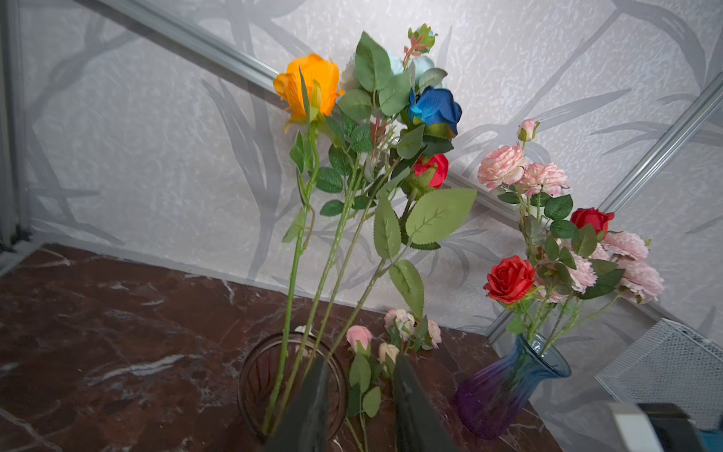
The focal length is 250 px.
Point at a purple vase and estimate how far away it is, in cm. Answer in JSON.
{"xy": [493, 396], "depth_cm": 51.3}
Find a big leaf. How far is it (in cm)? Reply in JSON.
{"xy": [440, 211], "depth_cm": 24.1}
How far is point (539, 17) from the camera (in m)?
0.46
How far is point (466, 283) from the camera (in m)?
0.77
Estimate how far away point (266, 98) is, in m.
0.43
